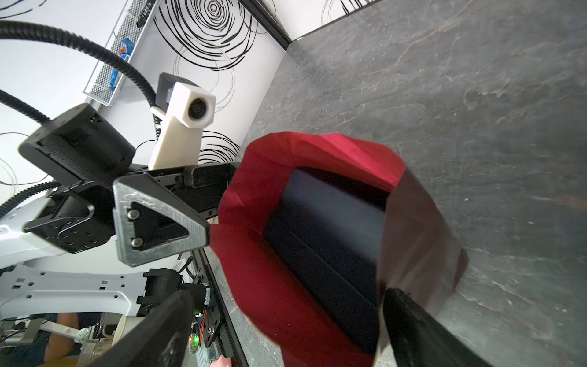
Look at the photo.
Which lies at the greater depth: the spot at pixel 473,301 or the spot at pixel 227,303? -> the spot at pixel 227,303
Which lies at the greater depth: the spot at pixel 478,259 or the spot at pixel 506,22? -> the spot at pixel 506,22
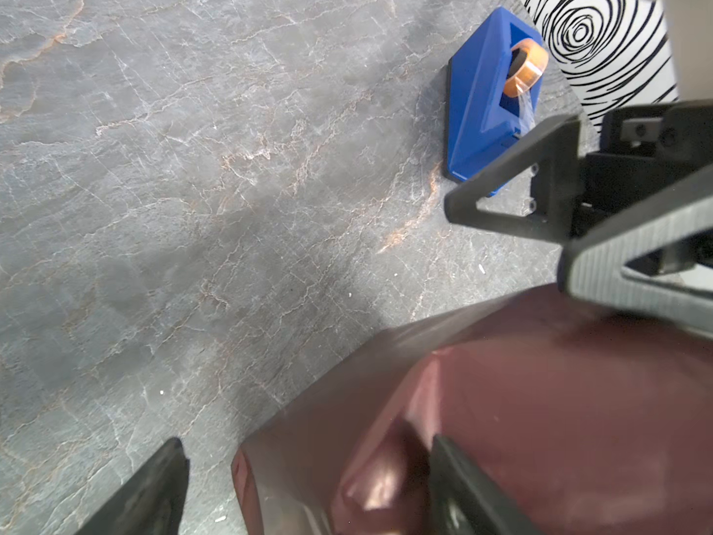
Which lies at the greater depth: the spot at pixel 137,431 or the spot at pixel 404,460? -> the spot at pixel 137,431
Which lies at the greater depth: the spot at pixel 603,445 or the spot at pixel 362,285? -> the spot at pixel 362,285
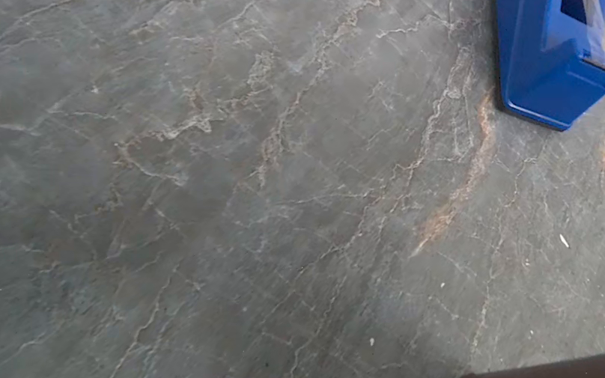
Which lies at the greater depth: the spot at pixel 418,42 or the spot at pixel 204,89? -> the spot at pixel 418,42
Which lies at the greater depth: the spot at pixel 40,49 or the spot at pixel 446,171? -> the spot at pixel 446,171
